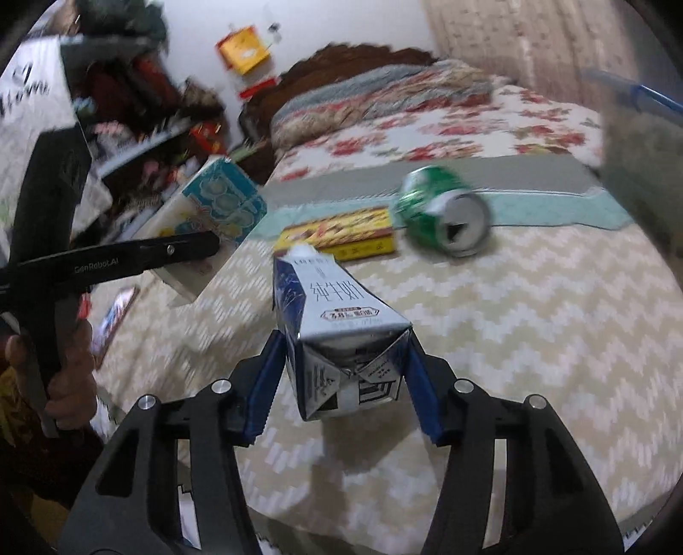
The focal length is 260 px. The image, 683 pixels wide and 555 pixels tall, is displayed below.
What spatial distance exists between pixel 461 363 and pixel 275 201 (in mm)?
402

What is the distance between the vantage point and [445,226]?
0.196 meters

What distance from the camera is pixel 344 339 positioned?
0.088 meters

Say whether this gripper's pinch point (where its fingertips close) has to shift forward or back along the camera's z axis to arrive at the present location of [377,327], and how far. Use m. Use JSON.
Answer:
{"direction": "back", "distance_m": 0.037}

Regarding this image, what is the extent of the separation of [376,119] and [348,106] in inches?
9.32

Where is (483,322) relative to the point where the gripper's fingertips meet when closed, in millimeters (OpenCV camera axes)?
(96, -4, 31)

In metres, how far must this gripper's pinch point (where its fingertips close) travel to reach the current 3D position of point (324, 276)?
0.037

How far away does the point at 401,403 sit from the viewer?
5.38 inches

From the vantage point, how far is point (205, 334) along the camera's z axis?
9.04 inches

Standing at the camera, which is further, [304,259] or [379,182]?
[379,182]

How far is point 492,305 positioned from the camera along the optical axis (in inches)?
6.58

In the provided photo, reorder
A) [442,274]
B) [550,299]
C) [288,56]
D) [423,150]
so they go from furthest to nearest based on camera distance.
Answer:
[288,56], [423,150], [442,274], [550,299]

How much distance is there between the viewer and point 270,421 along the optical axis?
150mm

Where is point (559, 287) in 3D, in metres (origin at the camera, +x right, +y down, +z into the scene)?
(0.171, 0.010, 0.154)

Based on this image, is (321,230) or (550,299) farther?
(321,230)

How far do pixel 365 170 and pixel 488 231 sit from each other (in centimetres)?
31.2

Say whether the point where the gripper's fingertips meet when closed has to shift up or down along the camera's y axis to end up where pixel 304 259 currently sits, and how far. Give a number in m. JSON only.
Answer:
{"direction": "up", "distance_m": 0.046}

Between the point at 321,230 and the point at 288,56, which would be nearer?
the point at 321,230

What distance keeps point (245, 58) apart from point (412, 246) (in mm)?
2335

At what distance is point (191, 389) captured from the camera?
18.4 centimetres

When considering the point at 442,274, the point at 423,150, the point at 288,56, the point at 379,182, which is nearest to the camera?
the point at 442,274

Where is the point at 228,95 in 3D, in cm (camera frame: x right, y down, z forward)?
(-98.7, -155.7, 175.5)

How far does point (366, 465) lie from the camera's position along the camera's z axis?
114 mm

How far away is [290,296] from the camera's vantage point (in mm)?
116

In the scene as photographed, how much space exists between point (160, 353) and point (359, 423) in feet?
0.735

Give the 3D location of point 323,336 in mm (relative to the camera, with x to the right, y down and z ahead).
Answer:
(-6, 21, 86)

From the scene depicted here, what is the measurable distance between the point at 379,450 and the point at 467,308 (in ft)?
0.371
